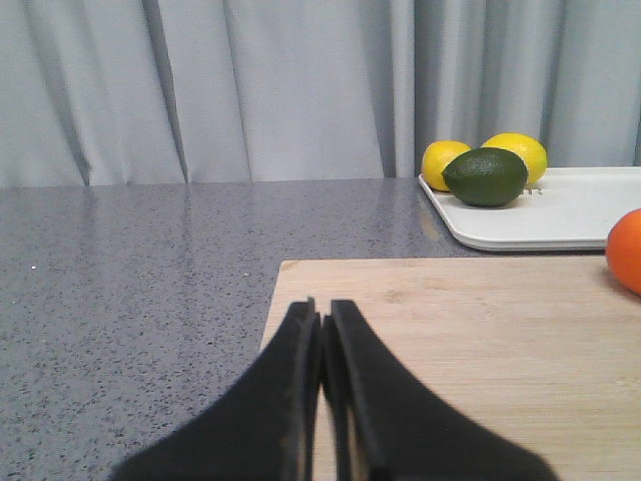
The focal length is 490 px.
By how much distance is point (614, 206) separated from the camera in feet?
1.74

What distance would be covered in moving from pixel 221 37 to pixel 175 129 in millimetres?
138

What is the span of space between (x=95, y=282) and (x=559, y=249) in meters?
0.38

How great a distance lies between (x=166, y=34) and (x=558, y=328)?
551mm

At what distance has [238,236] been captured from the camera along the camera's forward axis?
19.03 inches

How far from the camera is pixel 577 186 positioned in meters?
0.62

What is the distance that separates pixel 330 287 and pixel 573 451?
0.17 m

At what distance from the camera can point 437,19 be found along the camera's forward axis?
2.143ft

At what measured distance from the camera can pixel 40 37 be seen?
2.044ft

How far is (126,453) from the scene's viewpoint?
0.22 meters

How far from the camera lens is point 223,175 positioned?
2.250 feet

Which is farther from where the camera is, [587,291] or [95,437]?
[587,291]

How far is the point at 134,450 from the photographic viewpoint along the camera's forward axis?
221 millimetres

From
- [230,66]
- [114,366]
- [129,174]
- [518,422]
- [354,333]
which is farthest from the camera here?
[129,174]

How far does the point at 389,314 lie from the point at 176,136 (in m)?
0.48

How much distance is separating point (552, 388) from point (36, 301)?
34.5 cm

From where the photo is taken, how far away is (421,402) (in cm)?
7.4

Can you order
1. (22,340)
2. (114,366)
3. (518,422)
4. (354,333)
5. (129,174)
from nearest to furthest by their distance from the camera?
(354,333) → (518,422) → (114,366) → (22,340) → (129,174)

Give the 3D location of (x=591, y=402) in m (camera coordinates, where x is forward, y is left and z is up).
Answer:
(0.222, -0.121, -0.082)

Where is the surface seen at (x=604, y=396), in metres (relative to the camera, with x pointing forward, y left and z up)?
(0.225, -0.129, -0.081)

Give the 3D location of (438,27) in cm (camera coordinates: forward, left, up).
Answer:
(65.6, -15.5, 25.3)

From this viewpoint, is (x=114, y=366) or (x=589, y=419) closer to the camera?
(x=589, y=419)
